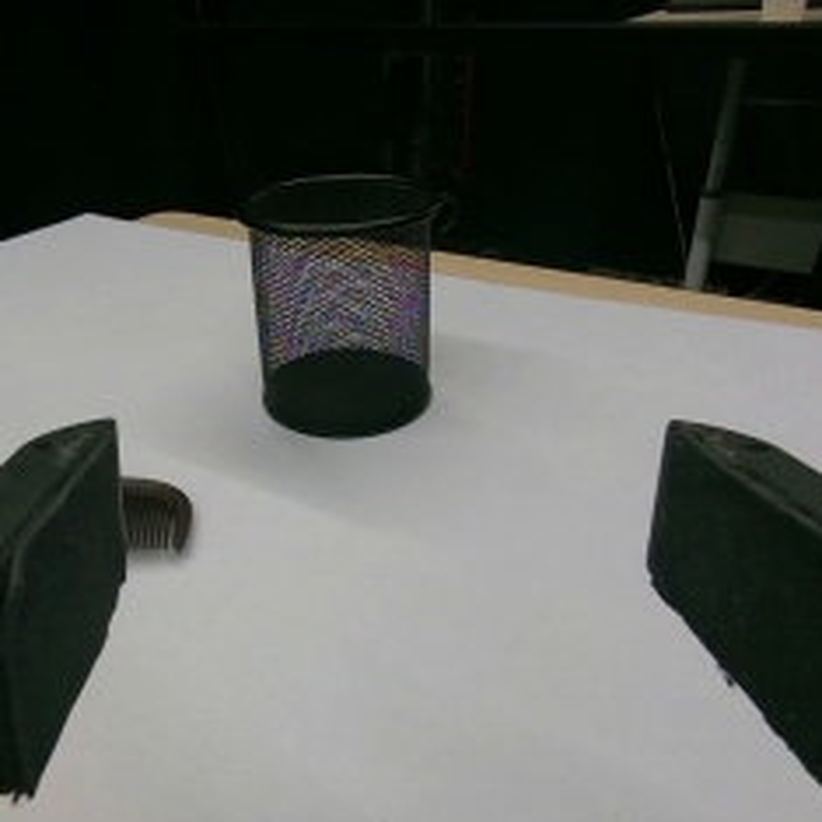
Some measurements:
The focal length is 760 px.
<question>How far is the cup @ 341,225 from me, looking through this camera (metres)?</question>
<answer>0.298 metres</answer>
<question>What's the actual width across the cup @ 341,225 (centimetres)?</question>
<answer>7.5 centimetres</answer>
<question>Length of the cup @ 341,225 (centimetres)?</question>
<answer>12.2 centimetres</answer>
